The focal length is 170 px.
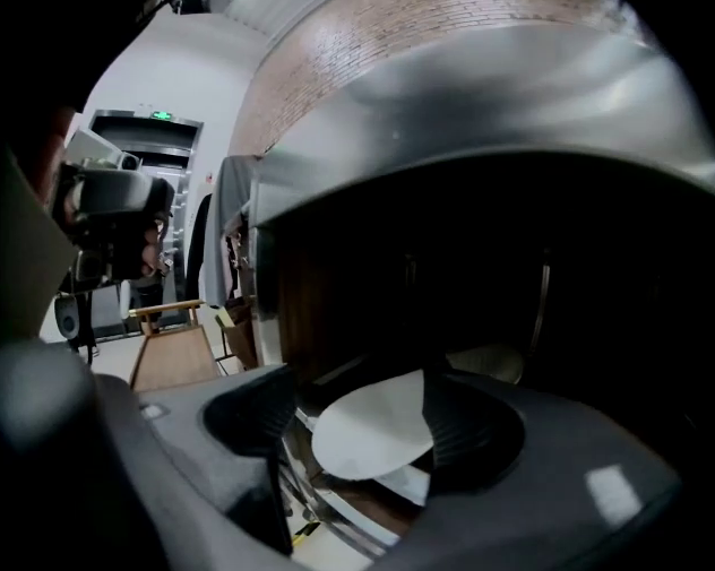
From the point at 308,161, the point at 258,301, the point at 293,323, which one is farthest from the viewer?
the point at 293,323

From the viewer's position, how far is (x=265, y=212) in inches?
5.45

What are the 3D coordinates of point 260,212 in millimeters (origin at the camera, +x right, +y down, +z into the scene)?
(-93, -70, 144)

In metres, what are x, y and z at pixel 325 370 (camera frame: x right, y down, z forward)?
(-0.053, 0.139, 0.263)

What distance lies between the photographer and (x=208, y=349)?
44.9cm

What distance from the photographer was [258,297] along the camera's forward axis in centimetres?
16.9

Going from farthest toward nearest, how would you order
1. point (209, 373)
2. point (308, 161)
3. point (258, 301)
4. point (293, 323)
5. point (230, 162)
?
point (230, 162)
point (209, 373)
point (293, 323)
point (258, 301)
point (308, 161)

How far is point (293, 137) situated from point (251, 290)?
158mm

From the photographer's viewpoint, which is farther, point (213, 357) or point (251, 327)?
point (213, 357)

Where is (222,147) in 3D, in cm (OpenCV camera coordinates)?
(-215.4, -218.2, 184.6)

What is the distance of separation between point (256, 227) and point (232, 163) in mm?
558

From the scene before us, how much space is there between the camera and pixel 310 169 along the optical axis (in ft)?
0.301

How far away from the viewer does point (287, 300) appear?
20.4cm

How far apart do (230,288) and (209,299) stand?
0.073 meters

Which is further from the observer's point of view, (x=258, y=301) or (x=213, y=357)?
(x=213, y=357)

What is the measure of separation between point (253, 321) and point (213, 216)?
0.467m

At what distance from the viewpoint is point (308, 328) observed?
231 millimetres

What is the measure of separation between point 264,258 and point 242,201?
1.713ft

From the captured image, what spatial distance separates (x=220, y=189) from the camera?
0.414 metres

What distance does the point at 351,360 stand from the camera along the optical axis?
12.10 inches

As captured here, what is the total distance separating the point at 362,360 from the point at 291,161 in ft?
1.033

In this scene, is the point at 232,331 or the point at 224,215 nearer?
the point at 232,331

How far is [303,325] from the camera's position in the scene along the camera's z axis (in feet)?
0.736
